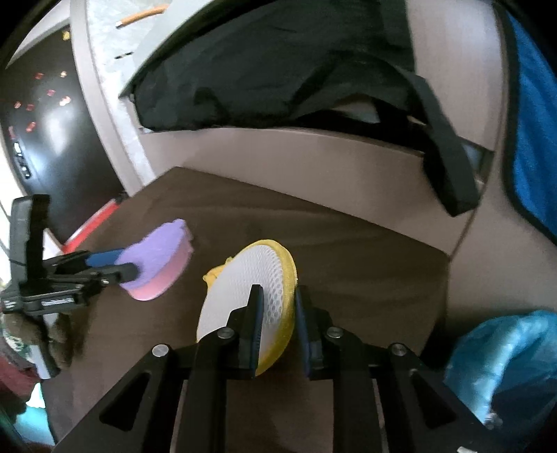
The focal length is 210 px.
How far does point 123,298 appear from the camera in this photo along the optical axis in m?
0.210

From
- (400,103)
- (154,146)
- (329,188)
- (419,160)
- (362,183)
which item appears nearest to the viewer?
(400,103)

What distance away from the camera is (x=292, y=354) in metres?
0.145

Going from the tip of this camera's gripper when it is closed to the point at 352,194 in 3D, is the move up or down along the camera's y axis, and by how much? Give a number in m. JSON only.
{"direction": "up", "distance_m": 0.081}

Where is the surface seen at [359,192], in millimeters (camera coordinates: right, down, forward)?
(87, -46, 213)

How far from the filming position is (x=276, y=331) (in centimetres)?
10.5

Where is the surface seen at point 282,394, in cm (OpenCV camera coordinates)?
(0.3, 11.3, 12.3)

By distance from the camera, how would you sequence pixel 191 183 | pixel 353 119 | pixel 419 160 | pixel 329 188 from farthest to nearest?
1. pixel 191 183
2. pixel 329 188
3. pixel 353 119
4. pixel 419 160

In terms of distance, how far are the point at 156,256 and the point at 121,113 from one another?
0.718 meters

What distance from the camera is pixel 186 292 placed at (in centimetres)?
20.4

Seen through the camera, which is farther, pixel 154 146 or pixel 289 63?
pixel 154 146

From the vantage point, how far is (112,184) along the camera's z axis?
5.284 feet

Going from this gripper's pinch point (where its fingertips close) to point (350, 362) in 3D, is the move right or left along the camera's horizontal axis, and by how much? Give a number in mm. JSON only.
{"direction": "right", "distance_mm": 23}

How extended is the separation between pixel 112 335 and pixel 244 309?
20.7 centimetres

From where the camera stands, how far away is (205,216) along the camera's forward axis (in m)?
0.292

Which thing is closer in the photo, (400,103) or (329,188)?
(400,103)

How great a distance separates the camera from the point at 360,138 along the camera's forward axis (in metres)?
0.177

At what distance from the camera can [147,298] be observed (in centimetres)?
18.6

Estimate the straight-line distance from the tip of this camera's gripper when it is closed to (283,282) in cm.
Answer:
1.4

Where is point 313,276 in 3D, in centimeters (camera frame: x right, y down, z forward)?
(3.3, 3.7, 19.2)

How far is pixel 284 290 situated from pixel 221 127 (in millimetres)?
282

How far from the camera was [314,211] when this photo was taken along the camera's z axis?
0.257m

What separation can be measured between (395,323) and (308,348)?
0.115 m

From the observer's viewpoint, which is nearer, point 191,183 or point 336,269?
point 336,269

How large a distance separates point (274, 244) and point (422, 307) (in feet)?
0.451

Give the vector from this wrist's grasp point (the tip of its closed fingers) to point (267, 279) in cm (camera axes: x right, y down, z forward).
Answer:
(-0.7, -1.0, 0.1)
